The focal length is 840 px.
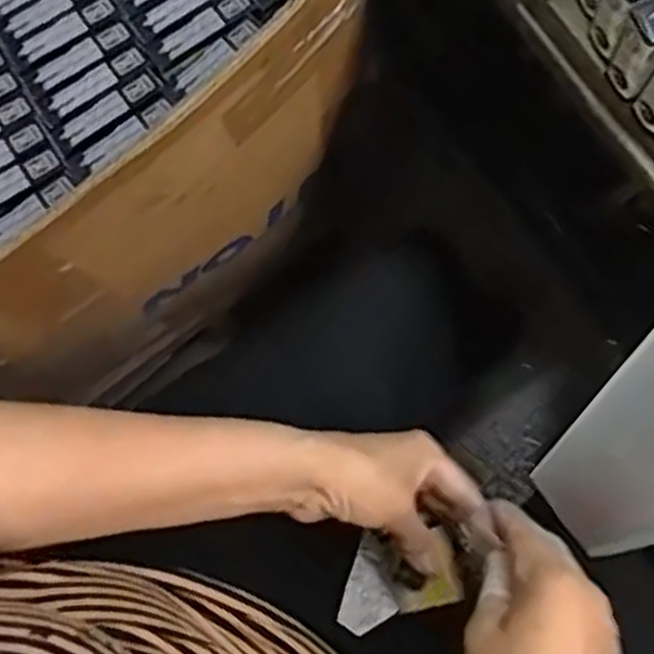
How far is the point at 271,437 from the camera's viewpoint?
18.21 inches

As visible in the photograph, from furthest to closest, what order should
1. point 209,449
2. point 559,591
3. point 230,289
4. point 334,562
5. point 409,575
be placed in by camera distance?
1. point 230,289
2. point 334,562
3. point 409,575
4. point 209,449
5. point 559,591

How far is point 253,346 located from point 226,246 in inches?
3.48

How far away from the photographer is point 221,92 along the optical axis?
1.486 ft

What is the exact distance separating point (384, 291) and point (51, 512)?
1.048 ft

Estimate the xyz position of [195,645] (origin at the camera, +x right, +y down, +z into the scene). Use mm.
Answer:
(-58, 143, 391)

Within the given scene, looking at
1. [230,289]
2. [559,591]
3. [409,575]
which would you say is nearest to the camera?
[559,591]

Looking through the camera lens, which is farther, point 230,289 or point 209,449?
point 230,289

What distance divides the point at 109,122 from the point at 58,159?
0.037 metres

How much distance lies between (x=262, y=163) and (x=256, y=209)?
79 millimetres

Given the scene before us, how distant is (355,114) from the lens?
3.097ft

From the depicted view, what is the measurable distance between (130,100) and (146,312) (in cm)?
24.8

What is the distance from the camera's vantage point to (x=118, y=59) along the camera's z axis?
0.516 meters

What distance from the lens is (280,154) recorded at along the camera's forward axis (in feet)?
1.975

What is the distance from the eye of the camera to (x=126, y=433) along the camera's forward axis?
44.3 centimetres

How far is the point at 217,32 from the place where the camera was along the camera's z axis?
20.23 inches

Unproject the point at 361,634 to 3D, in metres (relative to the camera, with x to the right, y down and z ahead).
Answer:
(0.026, 0.220, 0.611)

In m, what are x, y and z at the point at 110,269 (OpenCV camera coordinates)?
(-0.138, -0.038, 0.555)

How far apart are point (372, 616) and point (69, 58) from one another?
426 millimetres

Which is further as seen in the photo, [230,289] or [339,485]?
[230,289]

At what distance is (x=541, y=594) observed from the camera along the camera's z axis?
372mm

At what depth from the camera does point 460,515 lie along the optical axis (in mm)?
511

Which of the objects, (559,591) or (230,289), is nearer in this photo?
(559,591)
